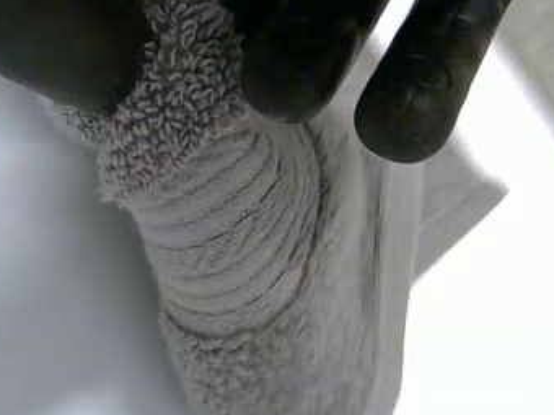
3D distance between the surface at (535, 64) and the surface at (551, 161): 0.10 metres
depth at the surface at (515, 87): 0.57 metres
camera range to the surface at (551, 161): 0.54 metres
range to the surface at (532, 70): 0.59 metres
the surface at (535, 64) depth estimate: 0.58 metres
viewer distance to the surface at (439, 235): 0.41 metres
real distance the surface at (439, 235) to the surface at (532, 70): 0.26 metres
